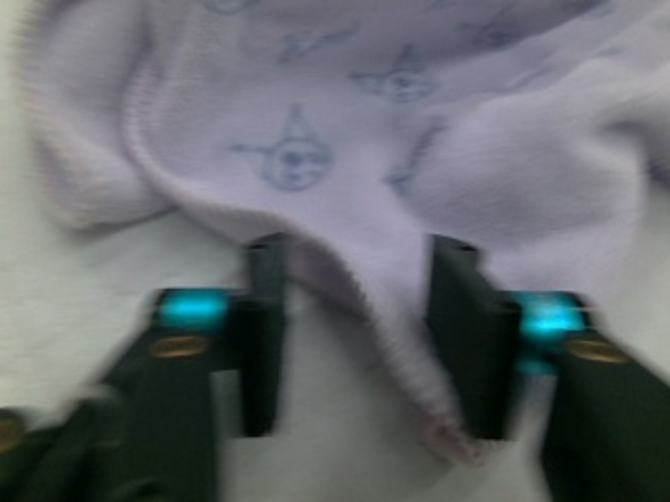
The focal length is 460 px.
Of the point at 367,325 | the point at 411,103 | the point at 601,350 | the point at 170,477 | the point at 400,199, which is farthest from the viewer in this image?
the point at 411,103

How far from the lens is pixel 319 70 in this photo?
13.7cm

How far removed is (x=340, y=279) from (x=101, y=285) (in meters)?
0.059

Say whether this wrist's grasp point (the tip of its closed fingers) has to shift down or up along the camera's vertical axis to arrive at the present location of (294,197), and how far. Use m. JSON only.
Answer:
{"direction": "up", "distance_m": 0.020}

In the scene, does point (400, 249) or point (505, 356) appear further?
point (400, 249)

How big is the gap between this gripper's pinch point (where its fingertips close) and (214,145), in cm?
5.0

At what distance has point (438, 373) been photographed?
0.088m

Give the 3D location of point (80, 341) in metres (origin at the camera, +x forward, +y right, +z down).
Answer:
(0.100, -0.058, 0.021)

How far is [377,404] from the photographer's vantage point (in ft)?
0.334

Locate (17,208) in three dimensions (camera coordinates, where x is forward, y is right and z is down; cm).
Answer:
(11.6, -8.4, -1.1)

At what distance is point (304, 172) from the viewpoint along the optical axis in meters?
0.117

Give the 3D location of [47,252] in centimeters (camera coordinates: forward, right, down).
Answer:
(11.0, -7.2, 0.0)

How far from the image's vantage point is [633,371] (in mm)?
65

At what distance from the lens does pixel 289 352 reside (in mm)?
105

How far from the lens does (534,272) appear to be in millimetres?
105

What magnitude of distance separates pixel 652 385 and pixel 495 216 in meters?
0.057

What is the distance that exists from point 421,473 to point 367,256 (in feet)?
0.154

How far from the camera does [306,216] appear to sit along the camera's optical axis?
10.6cm

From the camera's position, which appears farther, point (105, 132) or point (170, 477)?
point (105, 132)

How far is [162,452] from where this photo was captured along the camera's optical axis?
50mm

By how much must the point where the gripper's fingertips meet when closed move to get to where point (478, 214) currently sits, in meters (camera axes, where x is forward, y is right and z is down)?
(0.000, 0.031, -0.017)

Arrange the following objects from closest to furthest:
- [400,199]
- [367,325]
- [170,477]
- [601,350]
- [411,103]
[170,477] < [601,350] < [367,325] < [400,199] < [411,103]

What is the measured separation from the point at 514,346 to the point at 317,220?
0.051 m

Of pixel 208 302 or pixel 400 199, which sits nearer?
pixel 208 302

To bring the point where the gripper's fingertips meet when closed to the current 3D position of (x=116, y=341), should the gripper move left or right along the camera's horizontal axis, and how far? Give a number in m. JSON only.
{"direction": "left", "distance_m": 0.054}

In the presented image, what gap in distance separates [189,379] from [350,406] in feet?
0.162

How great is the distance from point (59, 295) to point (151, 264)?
0.022m
